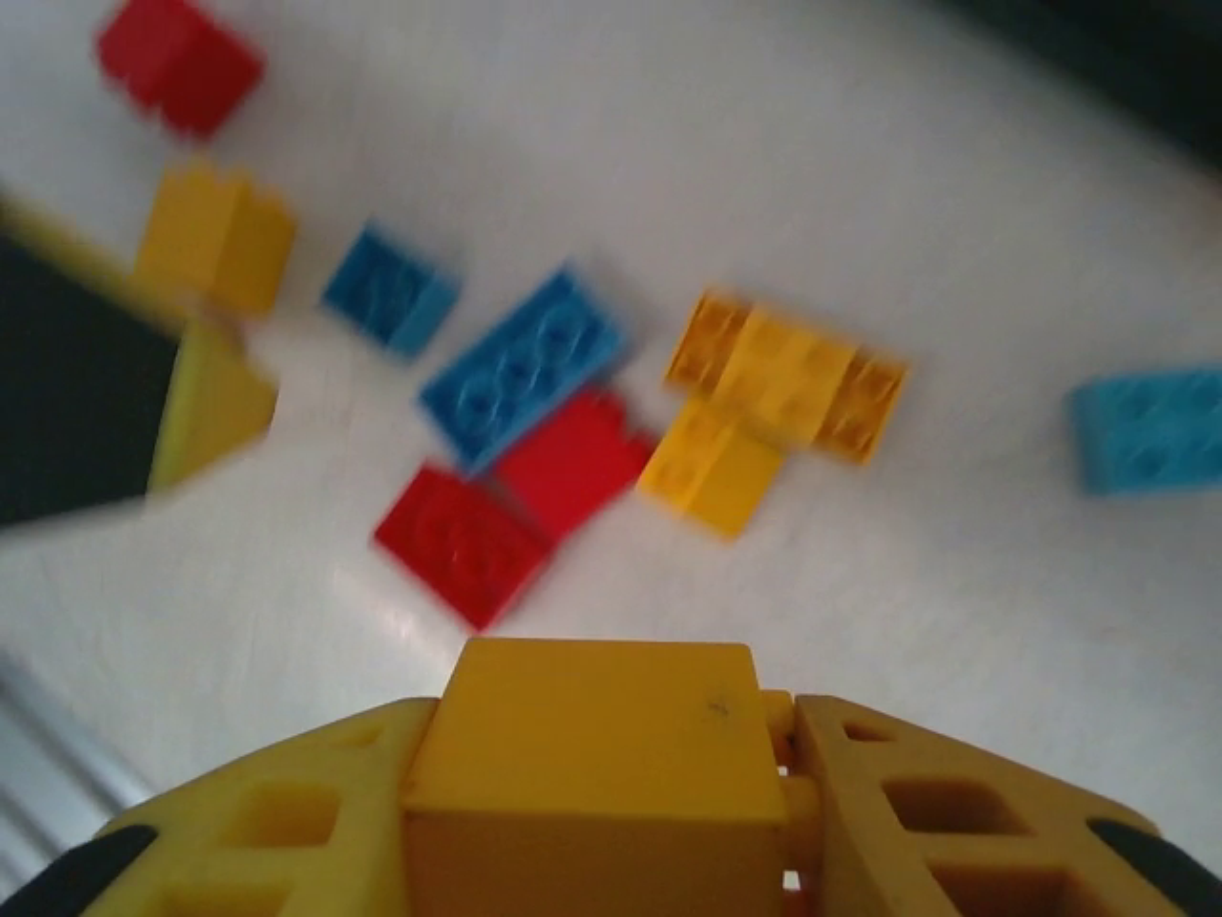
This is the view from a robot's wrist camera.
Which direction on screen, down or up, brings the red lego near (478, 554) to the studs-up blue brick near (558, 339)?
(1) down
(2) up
2
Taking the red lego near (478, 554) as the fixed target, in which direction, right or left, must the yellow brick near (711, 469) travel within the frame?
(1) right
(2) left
2
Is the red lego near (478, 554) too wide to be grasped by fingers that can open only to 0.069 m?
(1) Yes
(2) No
2
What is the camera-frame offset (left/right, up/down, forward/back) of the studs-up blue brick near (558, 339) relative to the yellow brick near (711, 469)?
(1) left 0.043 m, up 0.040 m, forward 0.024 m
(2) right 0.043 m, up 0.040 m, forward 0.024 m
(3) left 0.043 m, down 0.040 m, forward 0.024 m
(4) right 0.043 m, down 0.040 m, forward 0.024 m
1
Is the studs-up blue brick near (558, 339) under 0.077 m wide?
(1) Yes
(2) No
1
